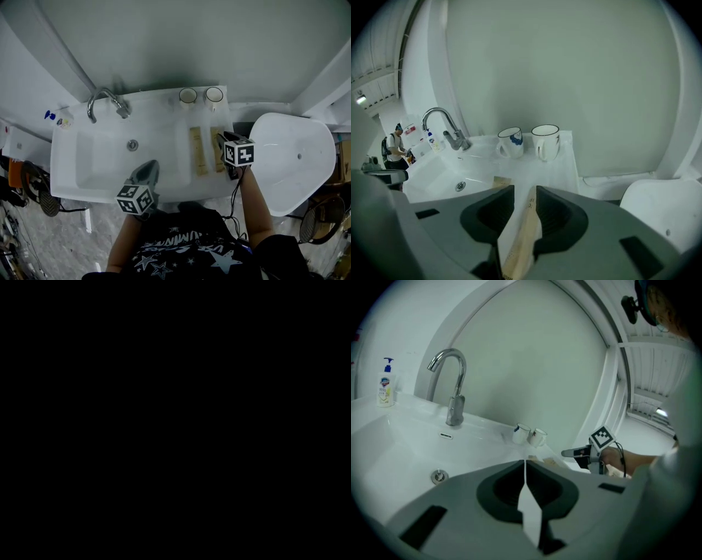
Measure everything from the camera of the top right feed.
**Question:** Estimate the true distance between the spot at pixel column 505, row 124 and the spot at pixel column 588, row 133. Give it in m. Digits only.
**Answer:** 0.456

**Question:** Is the spot at pixel column 520, row 218 farther from the camera than the spot at pixel column 457, row 156? Return a boolean.
**Answer:** false

**Question:** How far is the spot at pixel column 567, row 100 from the spot at pixel column 457, row 156? Give it in m. Digits only.
**Answer:** 0.608

